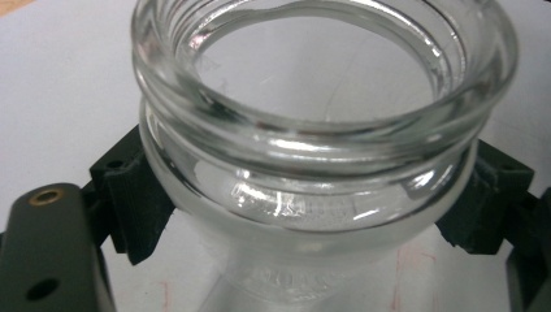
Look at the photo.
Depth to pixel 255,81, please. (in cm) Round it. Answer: 21
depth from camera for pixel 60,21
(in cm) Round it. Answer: 26
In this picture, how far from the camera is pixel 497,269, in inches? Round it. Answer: 7
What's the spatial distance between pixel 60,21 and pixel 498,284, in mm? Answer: 407
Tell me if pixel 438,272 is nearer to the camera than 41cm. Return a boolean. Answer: True
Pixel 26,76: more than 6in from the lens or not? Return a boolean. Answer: True
